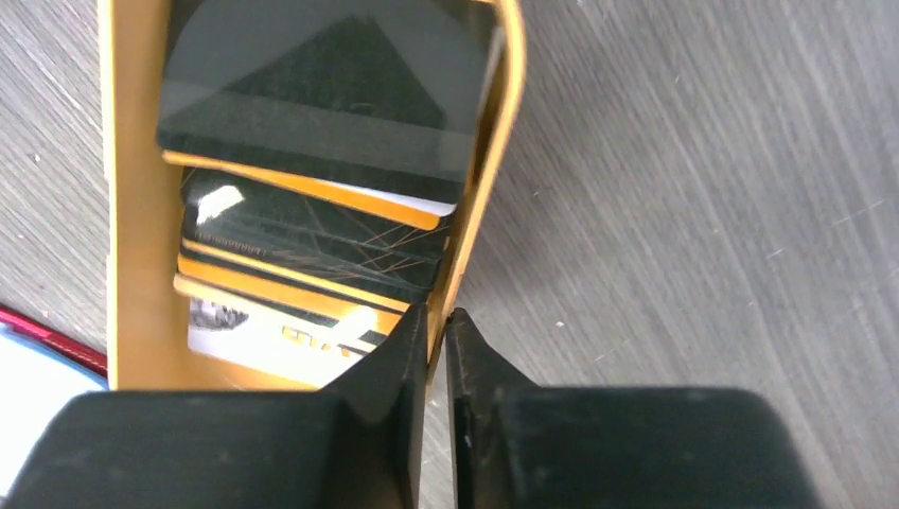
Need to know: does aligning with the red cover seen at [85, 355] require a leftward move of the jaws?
yep
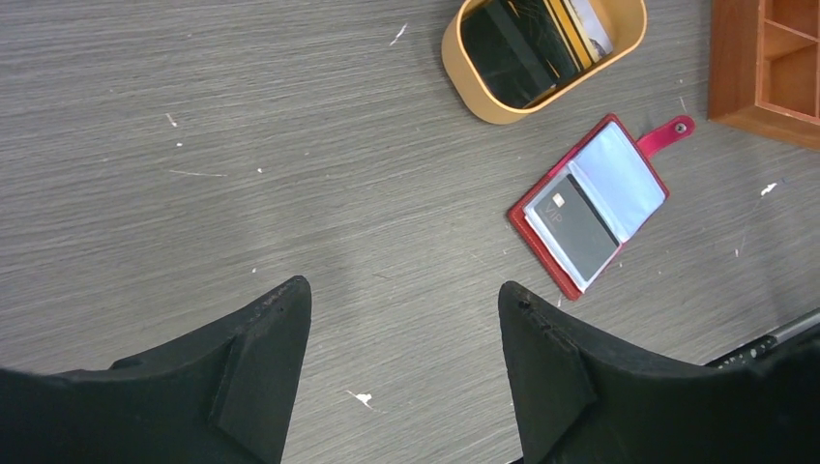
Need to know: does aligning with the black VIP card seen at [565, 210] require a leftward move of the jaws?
nope
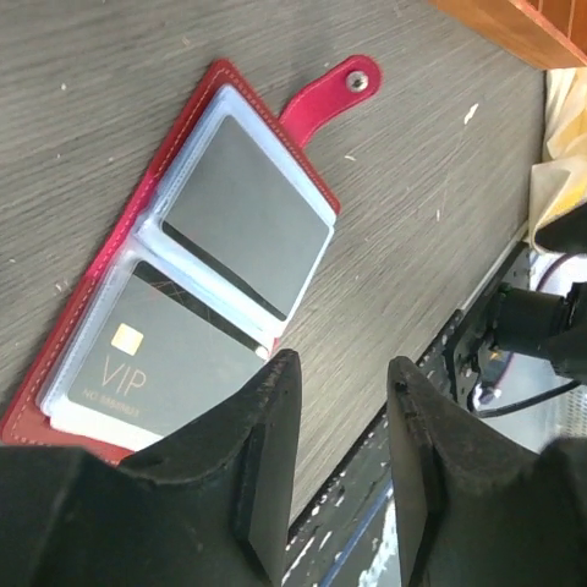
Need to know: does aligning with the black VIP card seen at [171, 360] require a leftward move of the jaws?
yep
